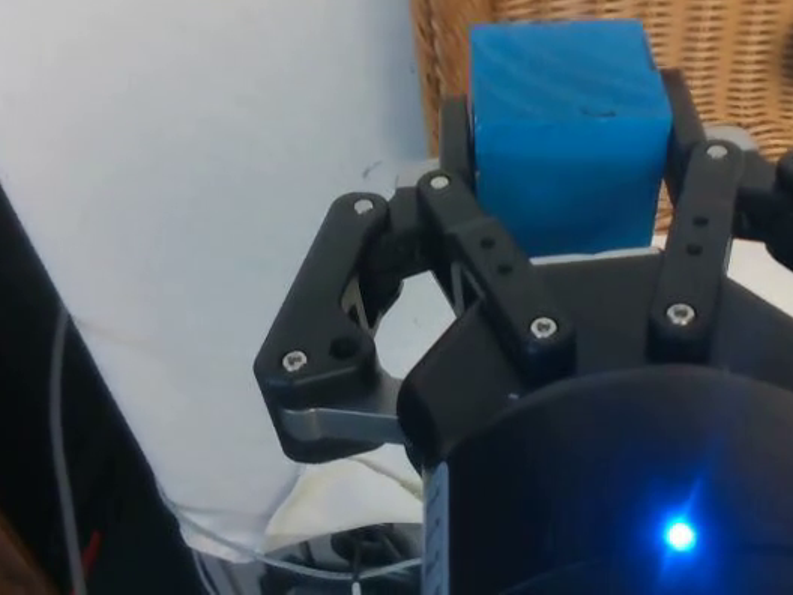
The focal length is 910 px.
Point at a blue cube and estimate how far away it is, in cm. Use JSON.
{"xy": [569, 128], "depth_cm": 19.1}
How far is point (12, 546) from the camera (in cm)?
92.1
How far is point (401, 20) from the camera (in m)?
0.464
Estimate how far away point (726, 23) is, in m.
0.439
